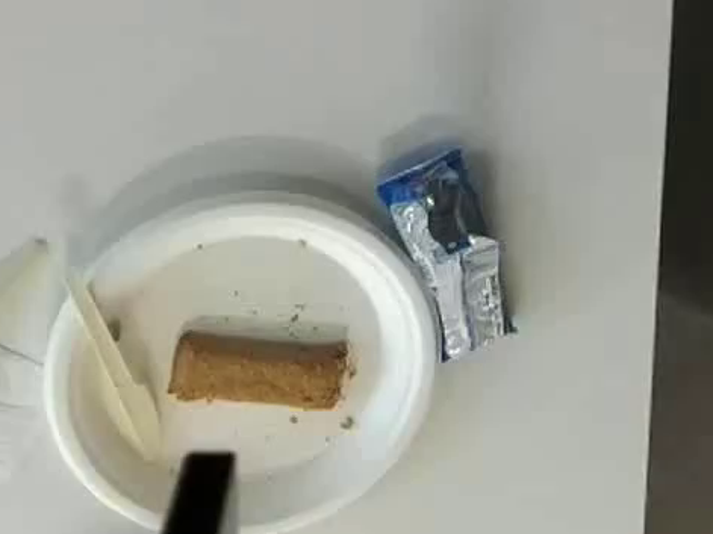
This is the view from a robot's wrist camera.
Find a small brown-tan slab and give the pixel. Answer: (261, 371)
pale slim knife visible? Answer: yes
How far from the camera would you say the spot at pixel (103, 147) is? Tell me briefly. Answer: The spot at pixel (103, 147) has a depth from the camera of 552 mm.
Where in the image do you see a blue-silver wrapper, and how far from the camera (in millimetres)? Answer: (447, 248), 597 mm
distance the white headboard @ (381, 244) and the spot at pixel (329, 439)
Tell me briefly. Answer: No white headboard in view, so I can't say.
